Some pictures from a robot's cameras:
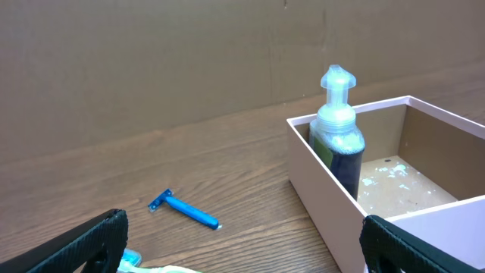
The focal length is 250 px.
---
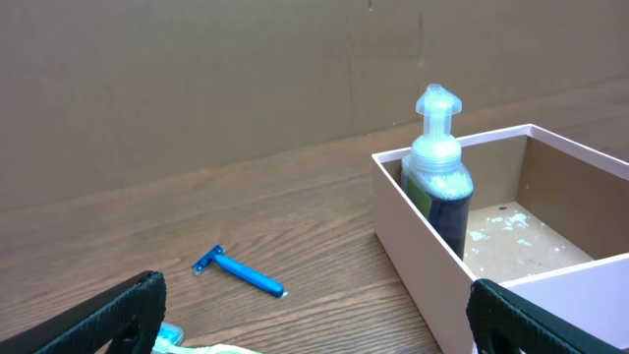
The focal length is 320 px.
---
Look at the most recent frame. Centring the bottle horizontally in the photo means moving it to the left.
